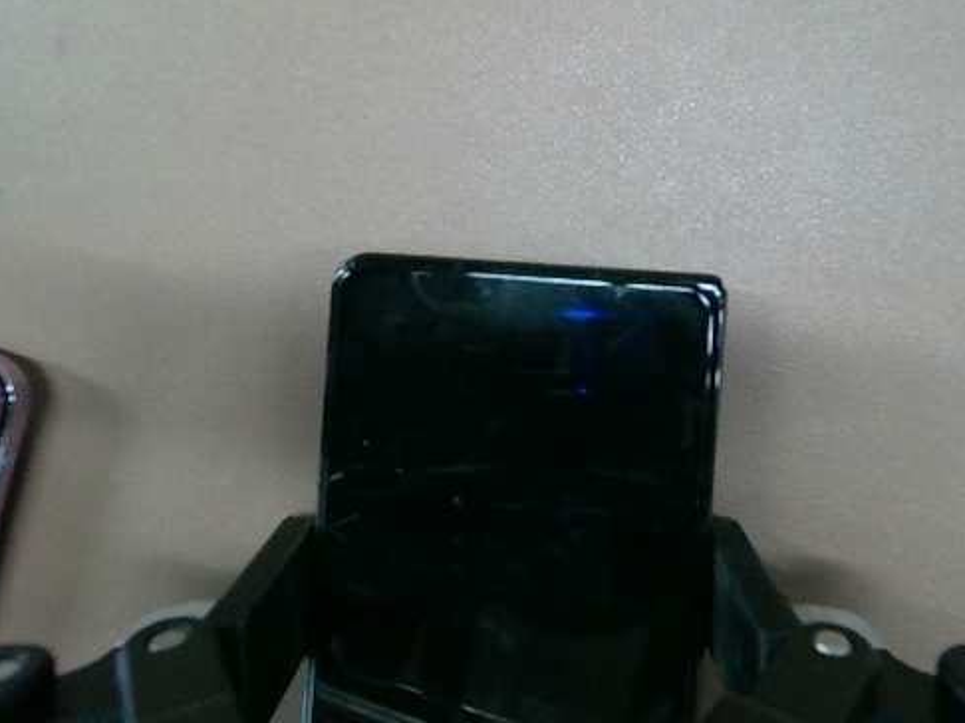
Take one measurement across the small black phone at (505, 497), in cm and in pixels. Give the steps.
True size ≈ 6.8 cm
Edges: (319, 486), (710, 510)
Apparent size = √((710 - 319)² + (510 - 486)²) = 392 px
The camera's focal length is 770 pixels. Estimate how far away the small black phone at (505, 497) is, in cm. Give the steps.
Distance = focal length · true size / apparent size = 770 · 6.8 / 392 = 13.4 cm
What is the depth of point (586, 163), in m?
0.146
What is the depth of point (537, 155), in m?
0.147
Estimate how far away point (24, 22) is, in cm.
15.2
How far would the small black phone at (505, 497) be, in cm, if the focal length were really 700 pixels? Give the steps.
Distance = focal length · true size / apparent size = 700 · 6.8 / 392 = 12.1 cm
